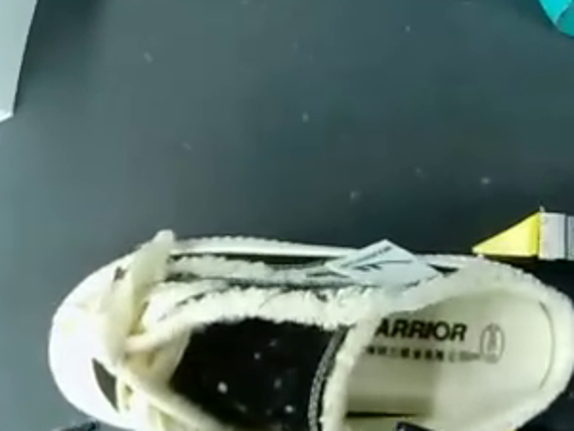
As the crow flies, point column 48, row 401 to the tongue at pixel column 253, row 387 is 19 cm.
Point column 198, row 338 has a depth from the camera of 15 cm.
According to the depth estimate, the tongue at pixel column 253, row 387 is 13 cm from the camera.
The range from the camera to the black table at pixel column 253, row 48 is 24 cm.
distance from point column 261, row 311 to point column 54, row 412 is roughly 21 cm
